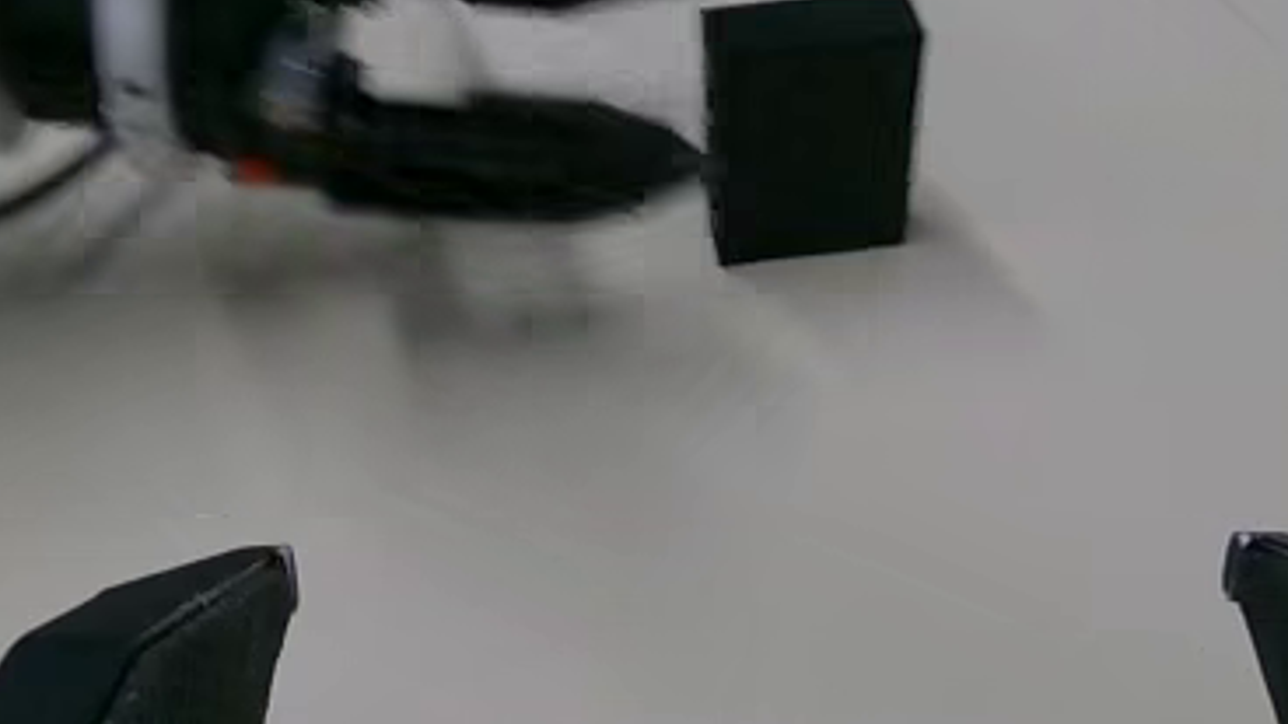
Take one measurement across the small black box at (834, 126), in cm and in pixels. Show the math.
Real span ≈ 4.2 cm
Edges: (707, 129), (910, 125)
Apparent span = √((910 - 707)² + (129 - 125)²) = 203 px
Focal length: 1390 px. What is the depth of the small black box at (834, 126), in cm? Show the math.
Depth = focal length · real span / apparent span = 1390 · 4.2 / 203 = 28.8 cm
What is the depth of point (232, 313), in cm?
29.1
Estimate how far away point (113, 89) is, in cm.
26.1
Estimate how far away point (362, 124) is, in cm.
26.4
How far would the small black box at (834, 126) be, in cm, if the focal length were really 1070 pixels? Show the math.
Depth = focal length · real span / apparent span = 1070 · 4.2 / 203 = 22.1 cm
